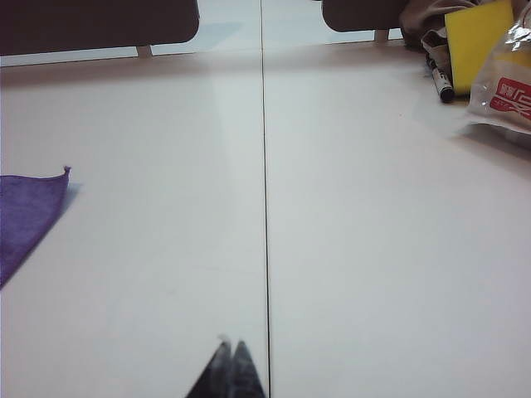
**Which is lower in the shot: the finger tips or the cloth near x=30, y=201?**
the finger tips

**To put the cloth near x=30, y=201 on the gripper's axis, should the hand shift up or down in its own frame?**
down

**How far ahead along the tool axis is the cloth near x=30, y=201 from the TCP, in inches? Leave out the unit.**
8.6

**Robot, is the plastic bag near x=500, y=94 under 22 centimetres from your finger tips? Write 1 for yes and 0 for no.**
0

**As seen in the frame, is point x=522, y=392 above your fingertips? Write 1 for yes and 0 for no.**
0

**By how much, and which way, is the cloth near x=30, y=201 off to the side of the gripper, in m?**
left by 0.208

